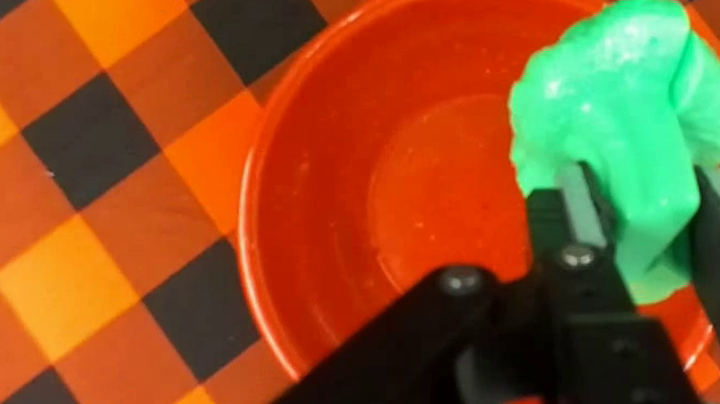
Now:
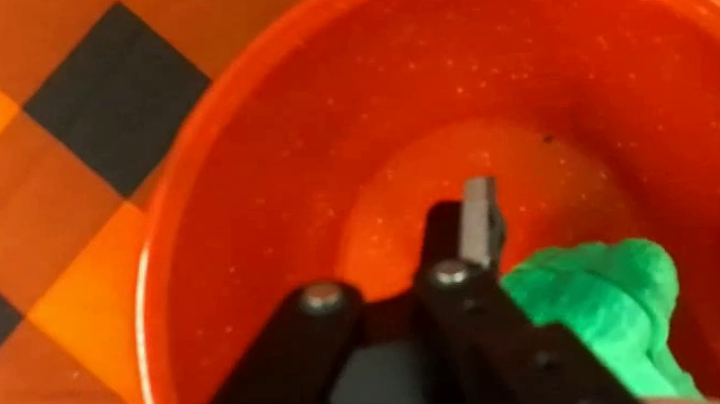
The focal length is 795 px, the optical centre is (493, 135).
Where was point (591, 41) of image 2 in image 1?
hidden
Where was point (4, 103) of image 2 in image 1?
[178, 1]
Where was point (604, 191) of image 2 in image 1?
hidden
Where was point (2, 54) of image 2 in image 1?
out of view
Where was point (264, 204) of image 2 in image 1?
[343, 109]
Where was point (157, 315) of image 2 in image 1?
[263, 162]
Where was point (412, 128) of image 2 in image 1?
[454, 82]
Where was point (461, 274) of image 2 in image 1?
on the gripper
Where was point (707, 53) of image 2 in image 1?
hidden
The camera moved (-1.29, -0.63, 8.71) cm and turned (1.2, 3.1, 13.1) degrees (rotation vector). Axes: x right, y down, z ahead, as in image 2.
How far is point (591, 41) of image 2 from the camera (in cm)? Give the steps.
Match in image 1: hidden, so can't triangulate
Depth ≈ 19.4 cm
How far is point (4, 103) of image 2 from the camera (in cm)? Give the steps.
Match in image 1: (178, 1)
Lens distortion: small
With the camera's turn undone = (178, 1) rotated by (-1.2, -3.1, -13.1) degrees = (107, 96)
Parallax in x = 107 - 4 = 103 px
Pixels from centre = 107 - 493 = -386 px
Depth = (focal length · move right - pixels from centre · move ahead) / parallax = (795 · (-1.29) - (-386) · 8.71) / 103 = (-1025.55 - (-3362.06)) / 103 = 2336.51 / 103 = 22.7 cm
